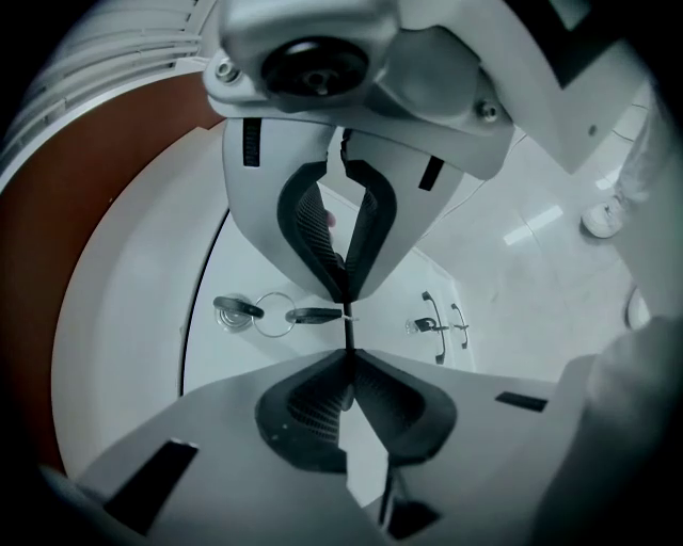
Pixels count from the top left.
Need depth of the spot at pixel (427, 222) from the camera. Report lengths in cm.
7.0cm, roughly.
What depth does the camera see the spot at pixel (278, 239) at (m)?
About 0.076m.
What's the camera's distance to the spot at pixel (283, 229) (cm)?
It's 7.3cm away.
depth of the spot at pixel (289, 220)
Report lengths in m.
It's about 0.070m away.
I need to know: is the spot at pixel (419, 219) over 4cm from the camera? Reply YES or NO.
YES
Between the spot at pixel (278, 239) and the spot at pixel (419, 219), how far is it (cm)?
6.9cm
